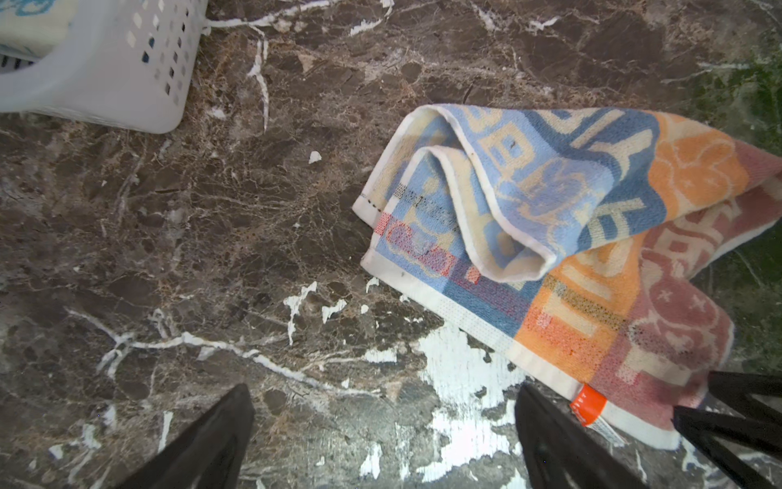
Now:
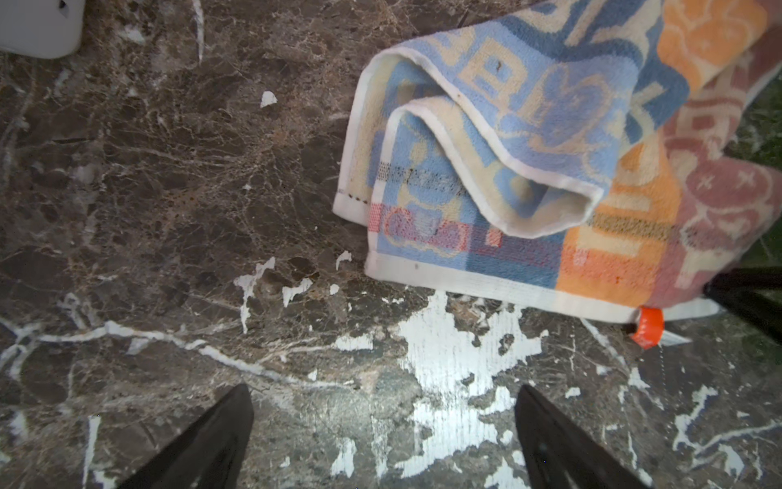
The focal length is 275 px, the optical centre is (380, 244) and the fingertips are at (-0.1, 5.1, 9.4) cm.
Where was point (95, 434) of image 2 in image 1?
[167, 427]
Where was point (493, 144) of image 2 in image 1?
[489, 199]
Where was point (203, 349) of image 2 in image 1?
[257, 357]
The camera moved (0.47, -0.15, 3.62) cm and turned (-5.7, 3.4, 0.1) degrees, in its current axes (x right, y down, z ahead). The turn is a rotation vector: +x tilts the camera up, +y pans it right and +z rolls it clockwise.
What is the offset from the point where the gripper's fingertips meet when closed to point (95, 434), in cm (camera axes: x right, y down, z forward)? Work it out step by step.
In image 1: (167, 427)
Lens distortion: small
With the camera's turn undone = (167, 427) rotated by (5.7, -3.4, -0.1) degrees = (154, 398)
Shift in x = 154 − 95 = 59 px
Pixels from centre = 154 − 380 = -226 px
Depth = (focal length × move right − pixels from centre × move ahead) / shift = (275 × 0.47 − (-226) × 3.62) / 59 = (129.25 − (-818.12)) / 59 = 947.37 / 59 = 16.1 cm
Right of the camera ≈ -16.8 cm
Down from the camera ≈ 10.5 cm
From the fingertips = (right, down, depth) − fingertips = (-16.8, 10.5, 16.1) − (-0.1, 5.1, 9.4) = (-16.7, 5.4, 6.7) cm
Would the fingertips close on that exact spot? no
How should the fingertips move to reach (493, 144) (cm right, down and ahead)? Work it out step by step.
In image 1: (489, 199)
Lens distortion: small, but non-square pixels can throw off triangulation
Depth ≈ 16.0 cm
Right of the camera ≈ 6.6 cm
Down from the camera ≈ -5.4 cm
From the fingertips = (right, down, depth) − fingertips = (6.6, -5.4, 16.0) − (-0.1, 5.1, 9.4) = (6.7, -10.5, 6.6) cm
Would the fingertips close on that exact spot? no
